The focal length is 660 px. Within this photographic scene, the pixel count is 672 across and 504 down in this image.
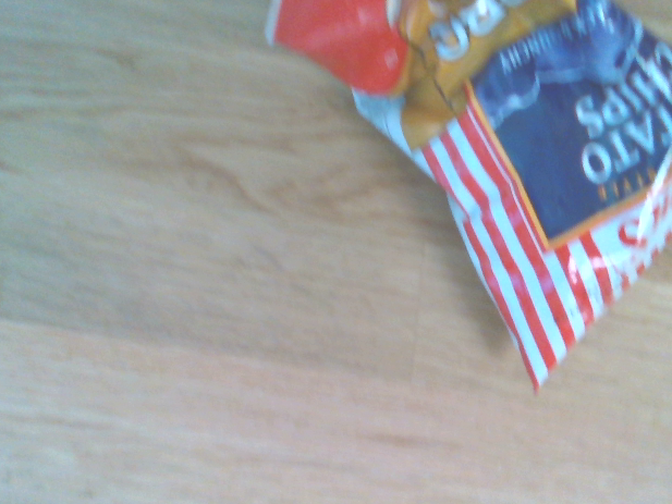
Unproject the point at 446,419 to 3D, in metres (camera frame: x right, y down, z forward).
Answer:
(0.040, 0.061, 0.240)

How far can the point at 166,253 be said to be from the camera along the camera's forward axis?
240 mm

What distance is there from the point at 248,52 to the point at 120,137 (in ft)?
0.19

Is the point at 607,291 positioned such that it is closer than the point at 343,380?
Yes

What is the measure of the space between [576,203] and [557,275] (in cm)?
2.4

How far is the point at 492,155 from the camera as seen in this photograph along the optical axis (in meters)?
0.21

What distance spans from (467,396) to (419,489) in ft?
0.12

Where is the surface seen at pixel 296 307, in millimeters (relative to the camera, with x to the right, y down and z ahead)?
(-14, 20, 241)

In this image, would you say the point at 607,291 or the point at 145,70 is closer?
the point at 607,291

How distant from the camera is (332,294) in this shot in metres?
0.24

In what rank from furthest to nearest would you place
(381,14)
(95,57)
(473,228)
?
(95,57) → (473,228) → (381,14)

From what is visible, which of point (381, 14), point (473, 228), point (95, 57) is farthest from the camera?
point (95, 57)

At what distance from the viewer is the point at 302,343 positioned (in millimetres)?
239

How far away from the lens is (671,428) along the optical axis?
0.25 metres

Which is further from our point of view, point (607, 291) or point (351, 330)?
point (351, 330)

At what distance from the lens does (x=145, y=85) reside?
0.812ft

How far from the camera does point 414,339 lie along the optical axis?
0.798 ft

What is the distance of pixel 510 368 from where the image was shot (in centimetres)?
24.4

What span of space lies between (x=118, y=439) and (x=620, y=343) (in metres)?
0.18

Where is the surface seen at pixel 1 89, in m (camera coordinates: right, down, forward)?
(-0.122, -0.059, 0.244)

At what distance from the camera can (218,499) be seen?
8.98 inches

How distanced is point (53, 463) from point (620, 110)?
21.5 centimetres

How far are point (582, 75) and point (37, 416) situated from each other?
20.9 cm
